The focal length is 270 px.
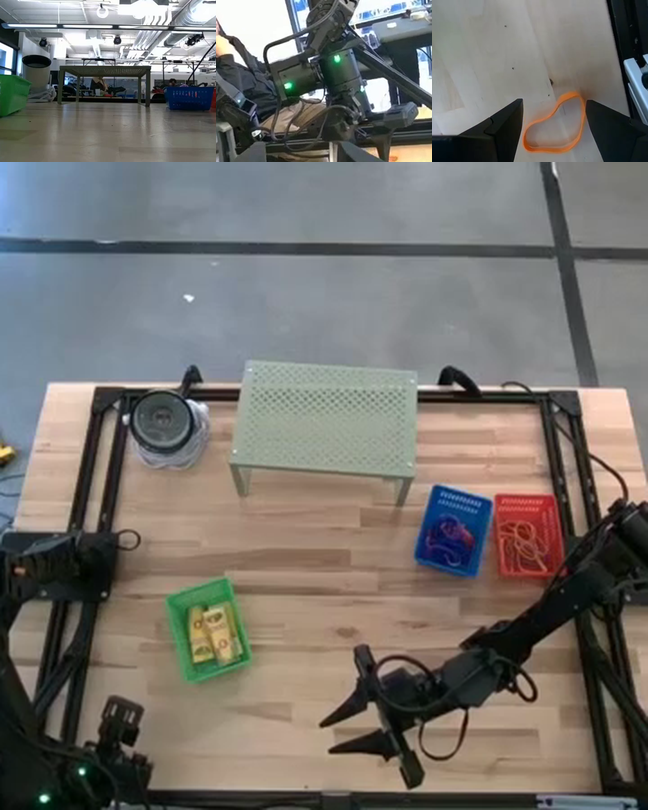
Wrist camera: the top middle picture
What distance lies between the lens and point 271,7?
9.720 feet

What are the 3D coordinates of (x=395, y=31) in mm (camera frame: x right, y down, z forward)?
(261, -183, 1059)

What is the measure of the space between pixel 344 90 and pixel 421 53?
2.305 feet

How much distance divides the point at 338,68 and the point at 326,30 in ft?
0.199

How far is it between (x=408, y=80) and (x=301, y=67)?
0.209m

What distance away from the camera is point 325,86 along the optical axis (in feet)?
1.424

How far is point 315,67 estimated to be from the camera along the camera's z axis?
1.400ft

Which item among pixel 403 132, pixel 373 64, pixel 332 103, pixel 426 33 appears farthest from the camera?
pixel 426 33

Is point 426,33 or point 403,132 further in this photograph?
point 426,33

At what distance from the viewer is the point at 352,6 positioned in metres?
0.418

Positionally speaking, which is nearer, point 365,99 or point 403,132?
point 365,99

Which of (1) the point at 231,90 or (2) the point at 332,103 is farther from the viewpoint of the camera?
(1) the point at 231,90

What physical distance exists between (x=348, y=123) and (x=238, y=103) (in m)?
0.262

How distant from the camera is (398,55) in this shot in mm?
1022

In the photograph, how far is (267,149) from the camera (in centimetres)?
61.7

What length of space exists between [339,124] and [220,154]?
117.2 centimetres

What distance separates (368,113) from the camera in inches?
17.24

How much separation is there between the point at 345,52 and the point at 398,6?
321.2 cm

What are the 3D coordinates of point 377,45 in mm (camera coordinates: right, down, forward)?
(192, -127, 1031)

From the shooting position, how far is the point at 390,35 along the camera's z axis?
1.028 metres

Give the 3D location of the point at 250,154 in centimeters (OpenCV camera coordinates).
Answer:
(-2.5, 2.5, 8.4)

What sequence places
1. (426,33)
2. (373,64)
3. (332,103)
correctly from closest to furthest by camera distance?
1. (332,103)
2. (373,64)
3. (426,33)

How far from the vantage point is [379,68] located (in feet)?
1.685
